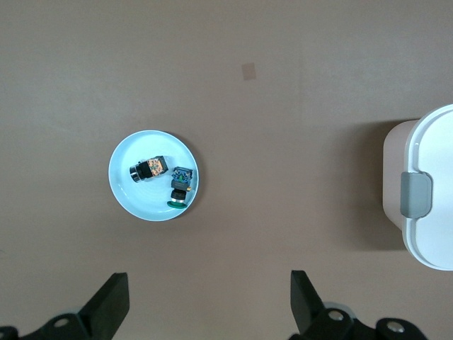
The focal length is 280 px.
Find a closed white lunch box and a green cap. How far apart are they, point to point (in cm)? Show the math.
Closed white lunch box: at (432, 185), depth ≈ 37.0 cm
Green cap: at (181, 185), depth ≈ 53.3 cm
Difference across the image ≈ 36.8 cm
Depth difference = 53.3 - 37.0 = 16.3 cm
Total distance = sqrt(difference across the image^2 + depth difference^2) = sqrt(36.8^2 + 16.3^2) = 40.2 cm
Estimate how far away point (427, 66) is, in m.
0.485
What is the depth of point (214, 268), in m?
0.586
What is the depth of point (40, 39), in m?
0.542
